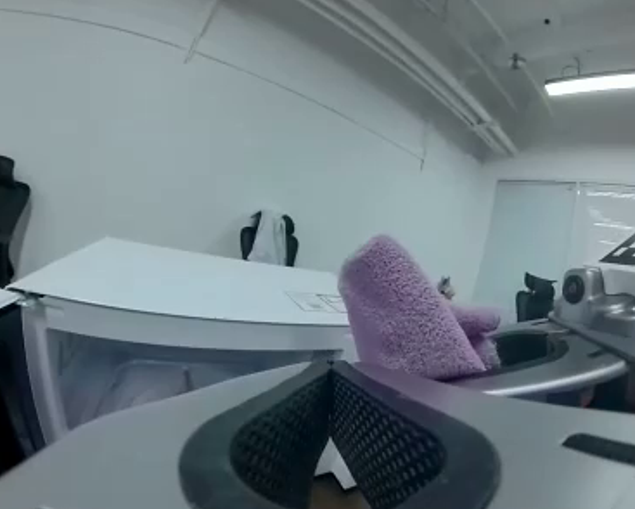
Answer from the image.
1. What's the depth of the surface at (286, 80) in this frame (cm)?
184.6cm
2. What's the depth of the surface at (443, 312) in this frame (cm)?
11.0cm
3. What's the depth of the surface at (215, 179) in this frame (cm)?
173.2cm
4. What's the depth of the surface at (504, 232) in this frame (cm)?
293.9cm
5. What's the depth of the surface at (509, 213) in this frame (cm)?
289.5cm
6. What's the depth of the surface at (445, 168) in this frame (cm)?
289.9cm
